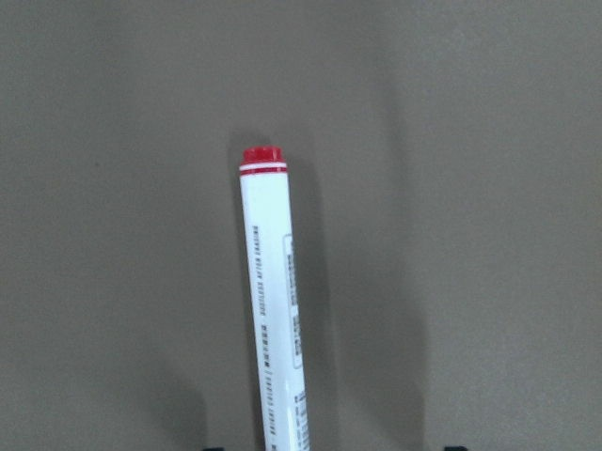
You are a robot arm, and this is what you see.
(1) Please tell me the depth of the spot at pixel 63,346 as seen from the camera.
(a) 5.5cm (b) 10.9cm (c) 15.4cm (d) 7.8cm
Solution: c
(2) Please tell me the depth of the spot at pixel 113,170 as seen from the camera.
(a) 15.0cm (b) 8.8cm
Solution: a
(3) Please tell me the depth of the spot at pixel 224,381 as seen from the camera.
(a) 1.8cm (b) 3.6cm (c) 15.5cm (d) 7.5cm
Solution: c
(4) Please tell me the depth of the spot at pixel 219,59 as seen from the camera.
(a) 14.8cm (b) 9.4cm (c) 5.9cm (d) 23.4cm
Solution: a
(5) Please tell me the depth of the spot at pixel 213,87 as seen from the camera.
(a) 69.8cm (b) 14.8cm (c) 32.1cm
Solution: b
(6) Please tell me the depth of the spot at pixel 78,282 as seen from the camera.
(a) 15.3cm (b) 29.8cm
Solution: a
